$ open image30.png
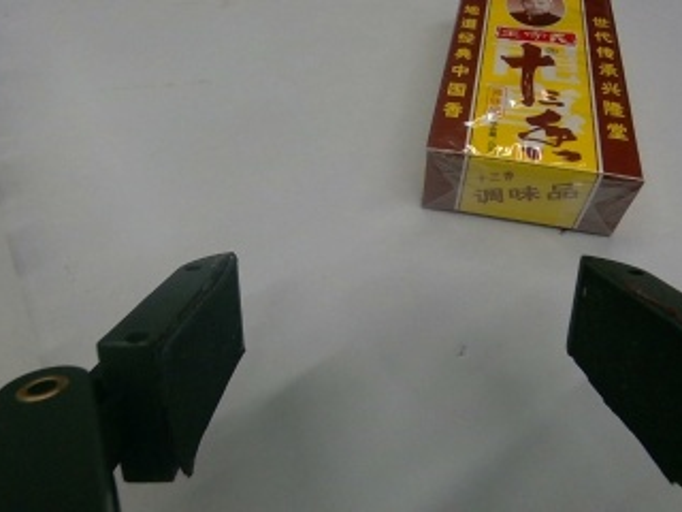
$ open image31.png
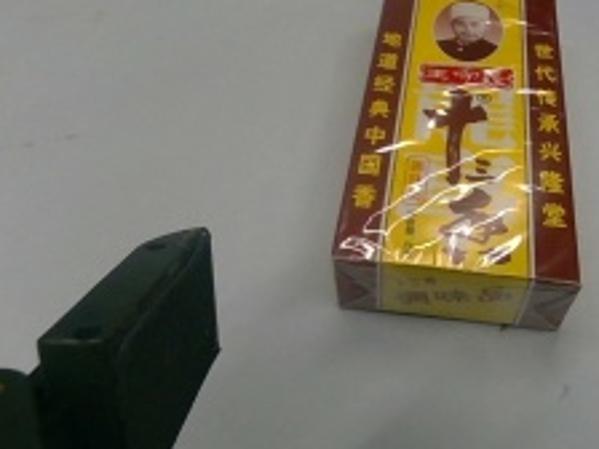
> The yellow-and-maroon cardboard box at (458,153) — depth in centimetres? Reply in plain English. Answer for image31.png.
Its depth is about 15.2 centimetres.
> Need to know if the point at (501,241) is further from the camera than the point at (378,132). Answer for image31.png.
no
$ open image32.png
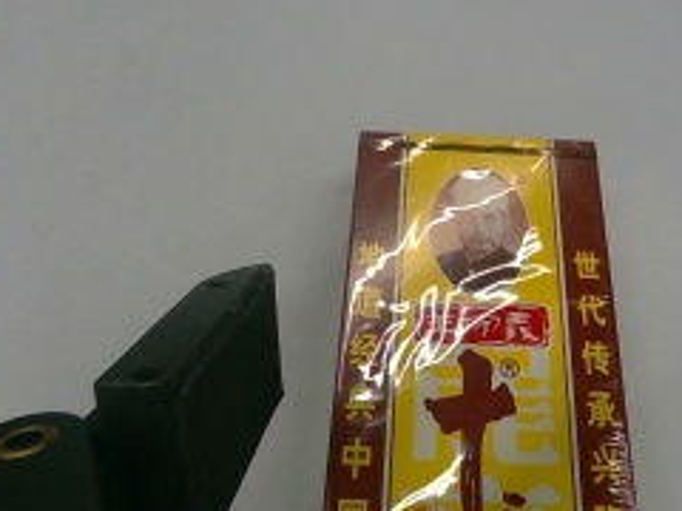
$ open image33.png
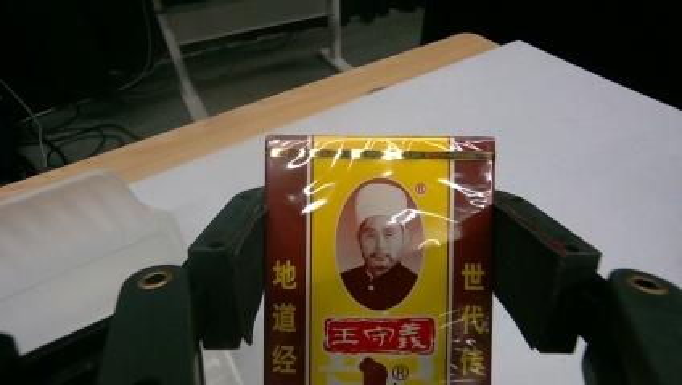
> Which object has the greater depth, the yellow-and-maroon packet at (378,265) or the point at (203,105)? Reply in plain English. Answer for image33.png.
It would be the point at (203,105).
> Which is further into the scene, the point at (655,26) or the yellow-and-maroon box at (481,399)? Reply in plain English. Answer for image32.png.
That's the point at (655,26).
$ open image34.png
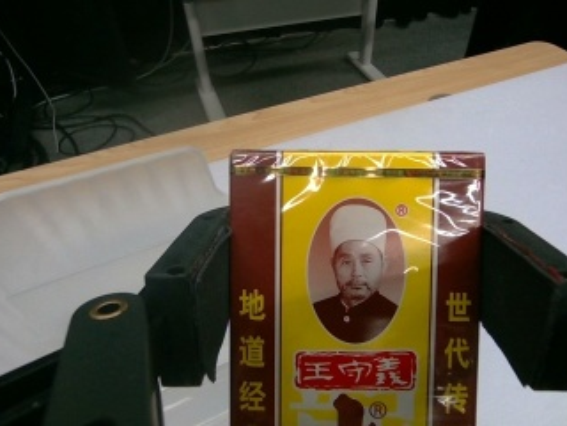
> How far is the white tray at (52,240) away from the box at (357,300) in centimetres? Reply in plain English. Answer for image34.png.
They're about 20.6 centimetres apart.
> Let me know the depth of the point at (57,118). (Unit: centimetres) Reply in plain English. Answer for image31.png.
The point at (57,118) sits about 21.3 centimetres away.
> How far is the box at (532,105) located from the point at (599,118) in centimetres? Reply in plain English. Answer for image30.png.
Roughly 2.0 centimetres.
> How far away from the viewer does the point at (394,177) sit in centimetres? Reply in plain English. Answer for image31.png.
I'd say 14.9 centimetres.
